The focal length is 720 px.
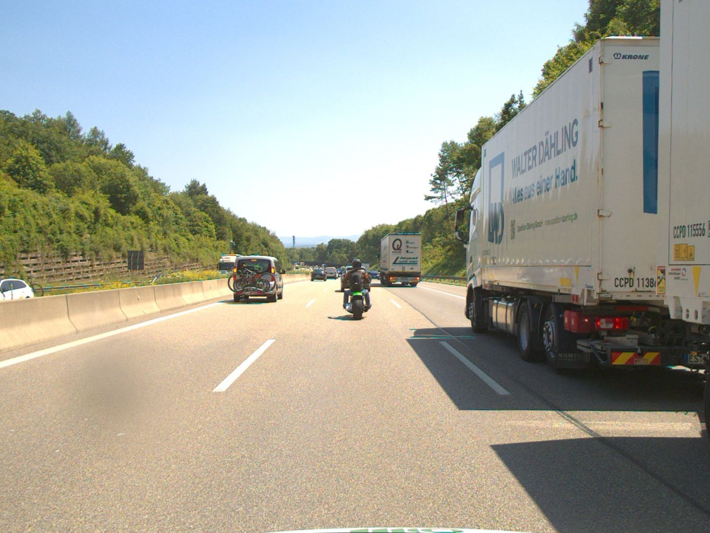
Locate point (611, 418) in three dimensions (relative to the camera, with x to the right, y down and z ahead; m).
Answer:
(2.62, 1.47, 7.25)

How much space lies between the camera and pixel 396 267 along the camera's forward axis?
180 feet

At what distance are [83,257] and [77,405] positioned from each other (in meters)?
76.1

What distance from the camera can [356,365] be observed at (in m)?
11.0

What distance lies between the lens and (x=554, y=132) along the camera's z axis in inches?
399

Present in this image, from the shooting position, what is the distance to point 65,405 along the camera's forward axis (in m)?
7.86

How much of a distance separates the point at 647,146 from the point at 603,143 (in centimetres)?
70

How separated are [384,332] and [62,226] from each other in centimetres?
6541

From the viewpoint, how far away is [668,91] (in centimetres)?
748

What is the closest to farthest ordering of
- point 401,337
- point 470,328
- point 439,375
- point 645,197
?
point 645,197
point 439,375
point 401,337
point 470,328

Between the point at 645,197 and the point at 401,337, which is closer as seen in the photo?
the point at 645,197

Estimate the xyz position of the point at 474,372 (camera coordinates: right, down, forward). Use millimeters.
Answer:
(1711, 1452, 10247)

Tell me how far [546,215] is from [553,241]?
1.93 feet

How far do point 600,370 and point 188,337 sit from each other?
29.0 feet

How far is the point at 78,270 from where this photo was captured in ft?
253

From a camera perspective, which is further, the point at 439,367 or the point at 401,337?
the point at 401,337

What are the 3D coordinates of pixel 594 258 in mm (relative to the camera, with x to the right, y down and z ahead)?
(2838, -88, 8422)

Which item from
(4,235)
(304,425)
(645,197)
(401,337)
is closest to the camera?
(304,425)

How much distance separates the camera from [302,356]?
1190cm

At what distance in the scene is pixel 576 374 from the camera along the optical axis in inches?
365

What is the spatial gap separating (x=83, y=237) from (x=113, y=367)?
244ft

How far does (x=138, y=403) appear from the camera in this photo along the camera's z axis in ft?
26.1

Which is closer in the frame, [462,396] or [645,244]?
[645,244]
